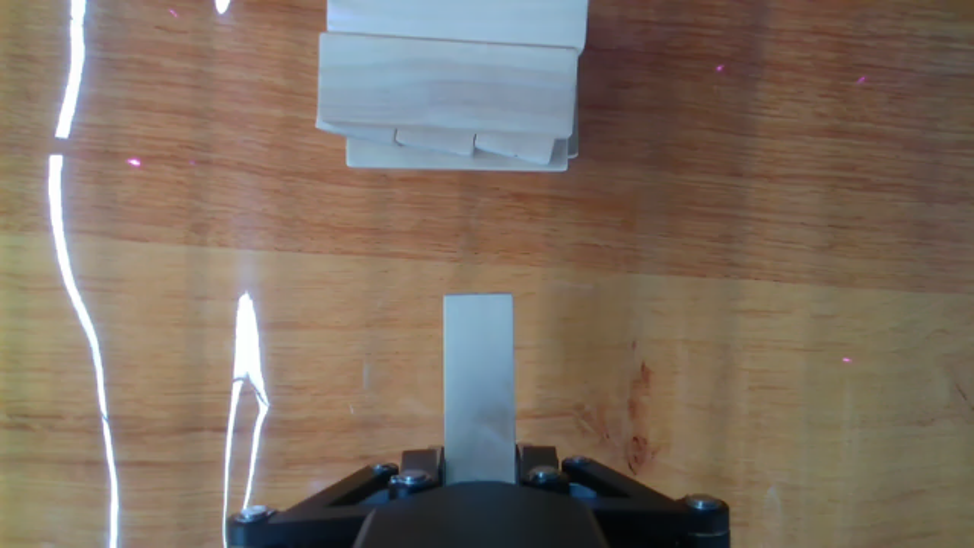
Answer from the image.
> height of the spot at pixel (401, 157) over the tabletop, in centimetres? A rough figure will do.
7
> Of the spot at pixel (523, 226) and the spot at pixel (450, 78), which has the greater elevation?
spot at pixel (450, 78)
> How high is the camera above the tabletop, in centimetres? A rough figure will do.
31
